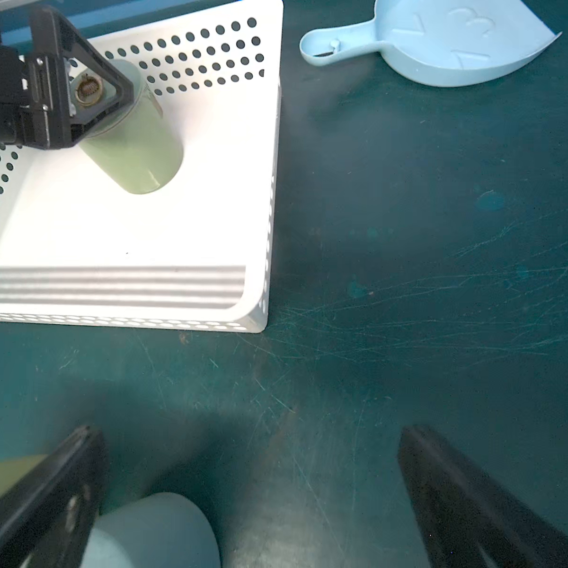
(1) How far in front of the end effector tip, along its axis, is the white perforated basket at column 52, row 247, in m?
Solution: Approx. 0.248 meters
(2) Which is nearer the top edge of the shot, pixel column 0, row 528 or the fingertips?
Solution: The fingertips
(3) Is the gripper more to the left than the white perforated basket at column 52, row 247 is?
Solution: Nope
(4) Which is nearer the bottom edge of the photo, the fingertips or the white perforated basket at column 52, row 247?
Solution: The fingertips
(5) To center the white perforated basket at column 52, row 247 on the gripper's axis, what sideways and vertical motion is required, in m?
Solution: 0.211 meters to the left / 0.041 meters down
